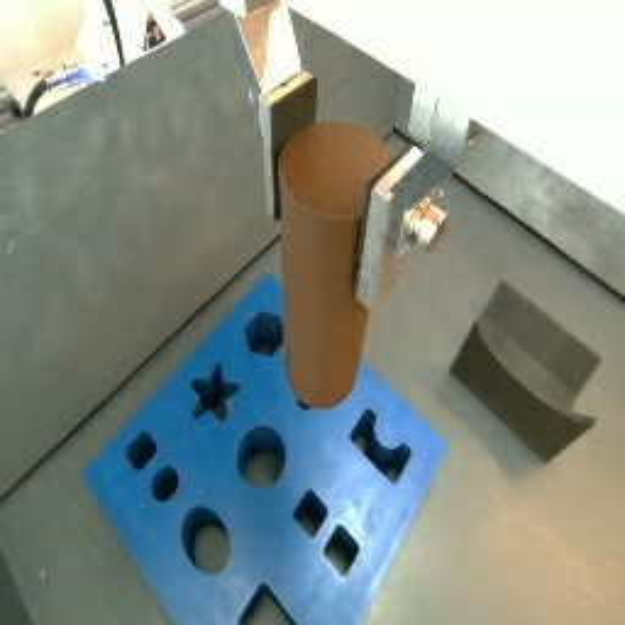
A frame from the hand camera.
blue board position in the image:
367,501
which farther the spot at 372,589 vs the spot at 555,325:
the spot at 555,325
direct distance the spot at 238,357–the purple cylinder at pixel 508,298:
can't see any purple cylinder
